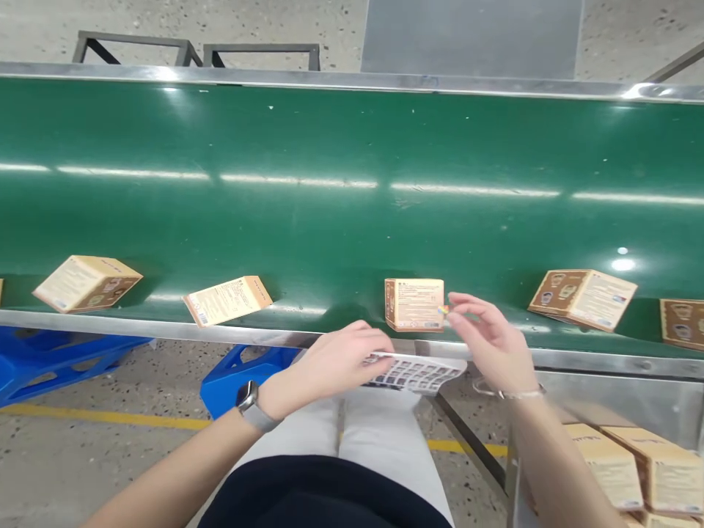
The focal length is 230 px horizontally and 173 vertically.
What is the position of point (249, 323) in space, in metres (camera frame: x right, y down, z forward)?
(-0.189, 0.145, 0.407)

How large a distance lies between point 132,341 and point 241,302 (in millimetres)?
1349

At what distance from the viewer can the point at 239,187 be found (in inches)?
16.34

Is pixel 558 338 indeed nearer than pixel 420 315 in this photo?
No

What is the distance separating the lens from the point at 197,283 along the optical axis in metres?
0.41

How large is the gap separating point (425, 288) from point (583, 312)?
0.789 ft

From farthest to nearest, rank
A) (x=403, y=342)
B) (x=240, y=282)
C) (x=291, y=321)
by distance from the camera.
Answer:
(x=403, y=342), (x=291, y=321), (x=240, y=282)

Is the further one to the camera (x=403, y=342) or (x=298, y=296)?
(x=403, y=342)

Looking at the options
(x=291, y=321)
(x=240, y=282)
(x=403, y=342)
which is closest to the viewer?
(x=240, y=282)

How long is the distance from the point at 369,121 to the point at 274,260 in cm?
38.7

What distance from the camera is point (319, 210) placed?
1.391 feet

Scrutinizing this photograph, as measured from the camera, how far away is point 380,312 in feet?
1.39

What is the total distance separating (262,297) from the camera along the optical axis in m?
0.37

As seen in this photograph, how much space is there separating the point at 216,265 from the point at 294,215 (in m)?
0.19

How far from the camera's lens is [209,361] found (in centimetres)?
112.5

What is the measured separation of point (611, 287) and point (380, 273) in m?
0.34

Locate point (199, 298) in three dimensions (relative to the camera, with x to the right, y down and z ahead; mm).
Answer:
(-236, 71, 335)

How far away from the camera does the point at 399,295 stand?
35.4 cm

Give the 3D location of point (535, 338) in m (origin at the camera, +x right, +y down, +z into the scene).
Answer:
(0.328, 0.177, 0.443)

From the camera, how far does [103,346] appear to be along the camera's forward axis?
1.06 metres

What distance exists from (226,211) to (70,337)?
1.60 meters

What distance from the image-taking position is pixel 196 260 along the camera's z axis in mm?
411

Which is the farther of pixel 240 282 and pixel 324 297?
pixel 324 297
